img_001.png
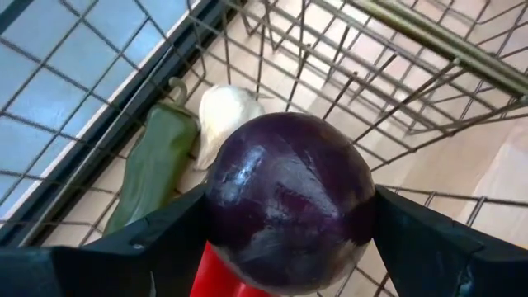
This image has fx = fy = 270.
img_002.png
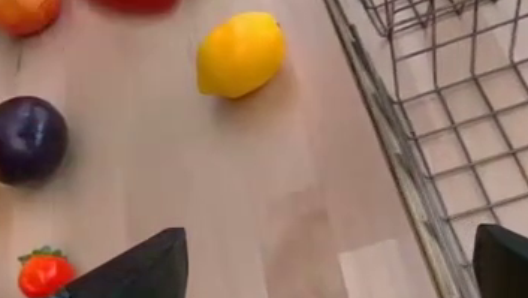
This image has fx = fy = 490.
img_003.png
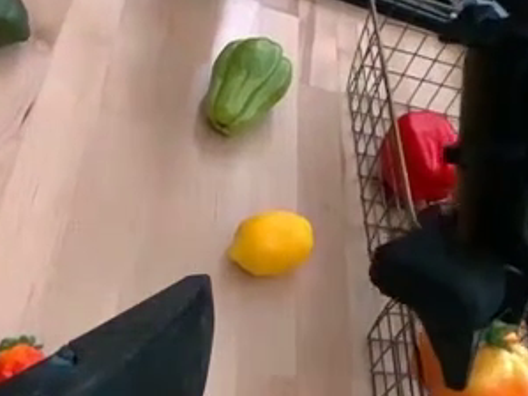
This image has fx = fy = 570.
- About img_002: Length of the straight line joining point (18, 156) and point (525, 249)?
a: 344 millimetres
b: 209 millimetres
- a
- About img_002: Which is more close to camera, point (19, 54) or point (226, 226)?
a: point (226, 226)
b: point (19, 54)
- a
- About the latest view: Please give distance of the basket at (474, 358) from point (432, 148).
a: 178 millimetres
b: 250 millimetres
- b
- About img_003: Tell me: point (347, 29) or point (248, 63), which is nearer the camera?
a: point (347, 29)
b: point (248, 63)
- b
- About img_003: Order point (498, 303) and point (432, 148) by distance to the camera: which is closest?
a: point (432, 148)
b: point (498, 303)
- b
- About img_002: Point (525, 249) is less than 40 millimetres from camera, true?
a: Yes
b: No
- b
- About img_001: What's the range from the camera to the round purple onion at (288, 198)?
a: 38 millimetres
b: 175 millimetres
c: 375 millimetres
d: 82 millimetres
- d
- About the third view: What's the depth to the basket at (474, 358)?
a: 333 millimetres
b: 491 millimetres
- a
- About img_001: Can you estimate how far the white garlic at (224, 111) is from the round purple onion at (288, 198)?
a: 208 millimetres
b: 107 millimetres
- b
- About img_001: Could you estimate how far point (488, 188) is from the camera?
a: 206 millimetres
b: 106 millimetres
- a
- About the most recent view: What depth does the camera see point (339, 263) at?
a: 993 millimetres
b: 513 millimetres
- b
